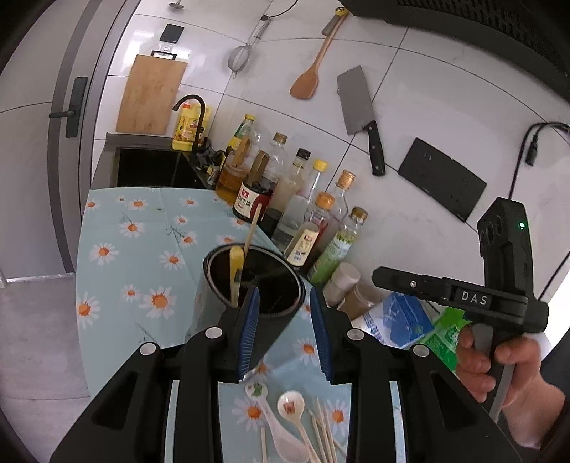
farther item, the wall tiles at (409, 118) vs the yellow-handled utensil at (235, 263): the wall tiles
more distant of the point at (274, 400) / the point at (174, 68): the point at (174, 68)
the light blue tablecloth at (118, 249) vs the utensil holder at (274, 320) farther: the light blue tablecloth
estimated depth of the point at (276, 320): 18.3 centimetres
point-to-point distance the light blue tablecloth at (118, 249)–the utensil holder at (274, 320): 35.1 centimetres
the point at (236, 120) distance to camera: 80.5 centimetres
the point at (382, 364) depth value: 5.8 centimetres
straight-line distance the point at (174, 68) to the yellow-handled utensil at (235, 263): 97.0 centimetres
